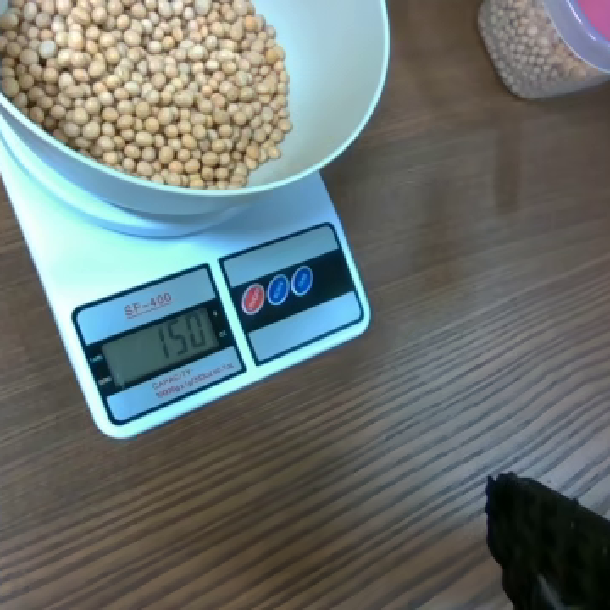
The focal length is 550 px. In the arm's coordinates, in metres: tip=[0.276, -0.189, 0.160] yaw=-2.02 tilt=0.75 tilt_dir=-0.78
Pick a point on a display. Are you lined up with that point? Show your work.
Display: pixel (175, 339)
Where the gripper would land if it went straight down: (135, 462)
Offset right in the picture ≈ 0.012 m
Offset up in the picture ≈ 0.056 m
Picture right, in the arm's axes = (cos(yaw), sin(yaw)) = (cos(-2.02), sin(-2.02)) = (-0.434, -0.901)
Picture up, in the arm's axes = (-sin(yaw), cos(yaw)) = (0.901, -0.434)
Move = offset right · picture right + offset up · picture up = 0.012 · (-0.434, -0.901) + 0.056 · (0.901, -0.434) = (0.045, -0.035) m
Target = tip + move = (0.276, -0.189) + (0.045, -0.035) = (0.321, -0.224) m
Distance to move = √(0.045² + (-0.035)²) = 0.057 m
Lined up (within 0.02 m)? 0.057 ≥ 0.02, so no
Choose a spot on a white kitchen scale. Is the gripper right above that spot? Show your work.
White kitchen scale: pixel (202, 299)
Where the gripper would land if it went straight down: (135, 462)
Offset right in the picture ≈ 0.024 m
Offset up in the picture ≈ 0.076 m
Picture right, in the arm's axes = (cos(yaw), sin(yaw)) = (cos(-2.02), sin(-2.02)) = (-0.434, -0.901)
Picture up, in the arm's axes = (-sin(yaw), cos(yaw)) = (0.901, -0.434)
Move = offset right · picture right + offset up · picture up = 0.024 · (-0.434, -0.901) + 0.076 · (0.901, -0.434) = (0.058, -0.055) m
Target = tip + move = (0.276, -0.189) + (0.058, -0.055) = (0.334, -0.244) m
Distance to move = √(0.058² + (-0.055)²) = 0.080 m
Lined up (within 0.02 m)? 0.080 ≥ 0.02, so no
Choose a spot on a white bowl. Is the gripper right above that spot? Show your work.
White bowl: pixel (331, 31)
Where the gripper would land if it went straight down: (135, 462)
Offset right in the picture ≈ 0.067 m
Offset up in the picture ≈ 0.192 m
Picture right, in the arm's axes = (cos(yaw), sin(yaw)) = (cos(-2.02), sin(-2.02)) = (-0.434, -0.901)
Picture up, in the arm's axes = (-sin(yaw), cos(yaw)) = (0.901, -0.434)
Move = offset right · picture right + offset up · picture up = 0.067 · (-0.434, -0.901) + 0.192 · (0.901, -0.434) = (0.144, -0.144) m
Target = tip + move = (0.276, -0.189) + (0.144, -0.144) = (0.420, -0.333) m
Distance to move = √(0.144² + (-0.144)²) = 0.204 m
Lined up (within 0.02 m)? 0.204 ≥ 0.02, so no
